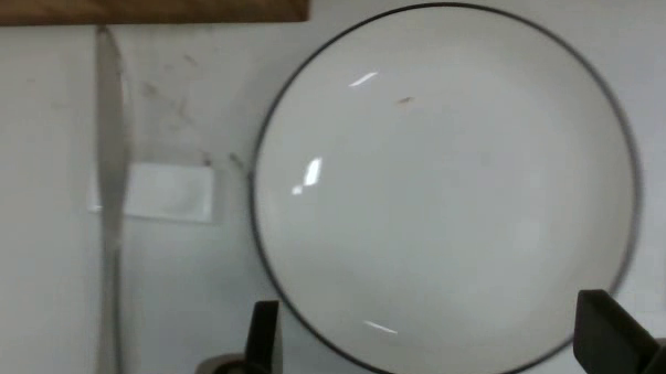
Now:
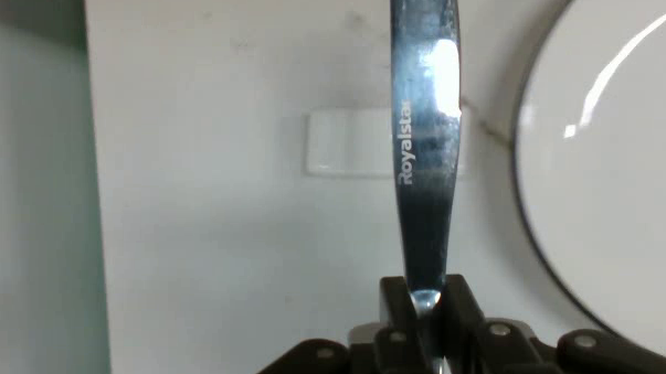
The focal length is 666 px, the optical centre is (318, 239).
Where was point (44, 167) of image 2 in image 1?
out of view
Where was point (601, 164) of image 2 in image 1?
[328, 210]
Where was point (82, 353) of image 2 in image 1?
out of view
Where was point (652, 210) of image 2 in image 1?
[367, 247]
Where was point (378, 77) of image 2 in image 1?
[166, 134]
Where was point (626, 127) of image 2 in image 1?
[347, 182]
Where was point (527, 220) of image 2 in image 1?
[268, 253]
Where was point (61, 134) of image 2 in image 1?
out of view
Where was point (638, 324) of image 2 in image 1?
[352, 339]
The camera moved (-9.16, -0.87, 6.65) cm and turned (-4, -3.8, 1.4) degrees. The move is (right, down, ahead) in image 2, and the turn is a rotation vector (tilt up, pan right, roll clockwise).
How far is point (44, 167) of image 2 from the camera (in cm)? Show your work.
In image 1: out of view, so can't triangulate
Depth ~ 45.3 cm
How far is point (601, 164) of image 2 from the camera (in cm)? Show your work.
In image 1: (328, 210)
Lens distortion: small
With the camera's turn undone = (328, 210) rotated by (4, 3.8, -1.4) degrees = (371, 162)
Shift in x = 371 - 601 = -230 px
Pixels from centre = 371 - 318 = 53 px
Depth = (focal length * move right - pixels from centre * move ahead) / shift = (666 * (-9.16) - 53 * 6.65) / (-230) = (-6100.56 - 352.45) / (-230) = -6453.01 / (-230) = 28.1 cm
